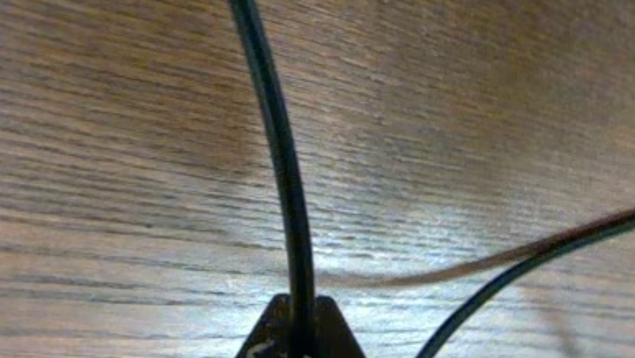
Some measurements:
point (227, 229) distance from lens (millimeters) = 114
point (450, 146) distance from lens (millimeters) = 120
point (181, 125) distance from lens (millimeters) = 99
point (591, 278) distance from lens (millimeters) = 160
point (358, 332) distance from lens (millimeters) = 142
